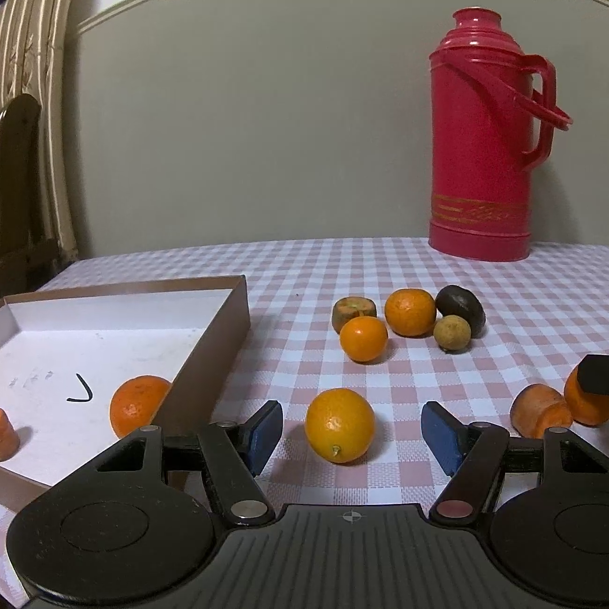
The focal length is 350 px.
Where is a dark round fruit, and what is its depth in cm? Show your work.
Location: (452, 301)
Edge pixels: (439, 291), (485, 323)
Span in the image = √((485 - 439)² + (323 - 291)²) = 56 px
Actual span ≈ 4.1 cm
Distance = focal length × actual span / span in the image = 350 × 4.1 / 56 = 25.6 cm
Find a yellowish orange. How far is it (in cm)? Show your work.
Location: (340, 421)
Edge pixels: (339, 388), (339, 463)
Span in the image = 463 - 388 = 75 px
Actual span ≈ 3.4 cm
Distance = focal length × actual span / span in the image = 350 × 3.4 / 75 = 15.9 cm
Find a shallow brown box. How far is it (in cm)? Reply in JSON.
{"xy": [181, 330], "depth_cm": 26.9}
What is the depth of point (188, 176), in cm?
52.4
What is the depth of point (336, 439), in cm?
14.3
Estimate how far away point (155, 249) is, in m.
0.58
